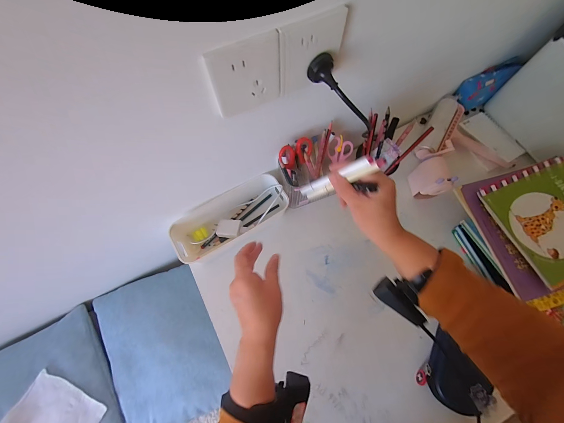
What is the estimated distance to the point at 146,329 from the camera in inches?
23.78

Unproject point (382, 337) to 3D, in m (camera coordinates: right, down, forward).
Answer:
(0.196, 0.244, 0.475)

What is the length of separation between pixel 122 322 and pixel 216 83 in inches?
25.29

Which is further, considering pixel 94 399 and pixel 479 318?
pixel 94 399

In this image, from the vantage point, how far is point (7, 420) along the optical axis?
0.558 meters

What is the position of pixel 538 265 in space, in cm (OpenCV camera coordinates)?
(44.3, 9.3, 42.3)

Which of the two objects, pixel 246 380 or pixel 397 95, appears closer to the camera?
pixel 246 380

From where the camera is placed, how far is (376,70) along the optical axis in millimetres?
1255

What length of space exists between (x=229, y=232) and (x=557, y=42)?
77.7 centimetres

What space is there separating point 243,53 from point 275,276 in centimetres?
27.1

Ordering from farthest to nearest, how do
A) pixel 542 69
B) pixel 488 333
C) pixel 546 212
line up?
pixel 542 69 > pixel 546 212 > pixel 488 333

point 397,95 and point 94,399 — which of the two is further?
point 397,95

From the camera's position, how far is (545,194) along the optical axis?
46.2 cm

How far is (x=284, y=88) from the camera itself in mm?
329

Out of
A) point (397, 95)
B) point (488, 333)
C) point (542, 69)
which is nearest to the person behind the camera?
point (488, 333)

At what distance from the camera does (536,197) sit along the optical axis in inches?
18.12

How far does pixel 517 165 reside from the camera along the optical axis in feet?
1.923

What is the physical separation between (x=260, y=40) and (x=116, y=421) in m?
0.838

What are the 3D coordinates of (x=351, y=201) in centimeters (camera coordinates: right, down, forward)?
(9.1, -1.3, 31.9)

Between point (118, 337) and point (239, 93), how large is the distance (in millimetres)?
673

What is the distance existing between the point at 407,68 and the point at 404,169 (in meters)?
0.895

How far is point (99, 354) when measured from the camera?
0.630 metres

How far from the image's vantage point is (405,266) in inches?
12.10
